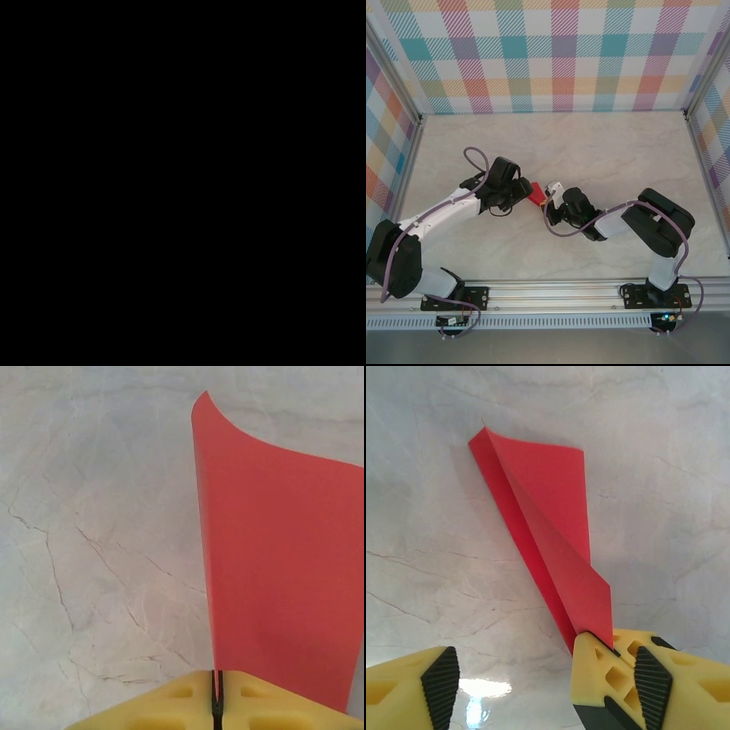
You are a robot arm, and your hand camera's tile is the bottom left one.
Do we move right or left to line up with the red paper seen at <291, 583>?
Right
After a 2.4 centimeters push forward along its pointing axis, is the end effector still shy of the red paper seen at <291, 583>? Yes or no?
Yes
